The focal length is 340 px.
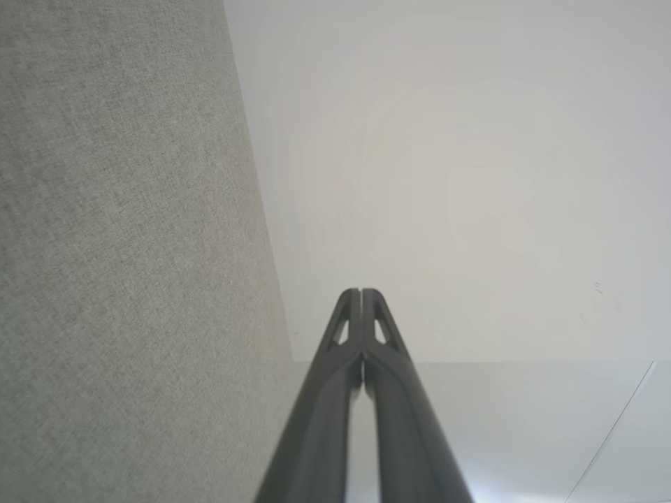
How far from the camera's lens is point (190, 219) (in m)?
0.254

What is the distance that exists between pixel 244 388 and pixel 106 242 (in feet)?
0.737

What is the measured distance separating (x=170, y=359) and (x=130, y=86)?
6.55 inches

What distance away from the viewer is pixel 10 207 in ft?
0.447

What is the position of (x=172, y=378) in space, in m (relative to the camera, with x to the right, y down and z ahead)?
(-0.105, 0.083, 0.235)

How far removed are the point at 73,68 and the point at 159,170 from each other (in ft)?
0.231

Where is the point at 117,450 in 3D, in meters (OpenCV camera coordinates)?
(-0.116, 0.106, 0.192)

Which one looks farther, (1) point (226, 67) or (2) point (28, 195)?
(1) point (226, 67)

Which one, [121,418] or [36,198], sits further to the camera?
[121,418]

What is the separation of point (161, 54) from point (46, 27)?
8.4 cm

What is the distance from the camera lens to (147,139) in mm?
208

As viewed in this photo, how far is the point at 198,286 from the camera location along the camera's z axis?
0.264m

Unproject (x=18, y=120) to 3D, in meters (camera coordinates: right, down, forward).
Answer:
(-0.123, -0.051, 0.137)

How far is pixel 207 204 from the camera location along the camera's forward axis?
27.9 cm

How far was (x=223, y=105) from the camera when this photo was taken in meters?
0.315

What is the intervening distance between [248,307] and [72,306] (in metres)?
0.206

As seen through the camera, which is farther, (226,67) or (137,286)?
(226,67)

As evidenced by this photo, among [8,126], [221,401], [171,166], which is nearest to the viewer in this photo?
[8,126]

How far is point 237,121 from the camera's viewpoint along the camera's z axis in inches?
13.99

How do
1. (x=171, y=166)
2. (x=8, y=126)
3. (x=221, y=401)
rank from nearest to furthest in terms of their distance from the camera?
(x=8, y=126)
(x=171, y=166)
(x=221, y=401)

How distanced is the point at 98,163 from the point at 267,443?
37.4 centimetres

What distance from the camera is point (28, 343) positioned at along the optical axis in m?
0.145

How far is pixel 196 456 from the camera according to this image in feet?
0.876
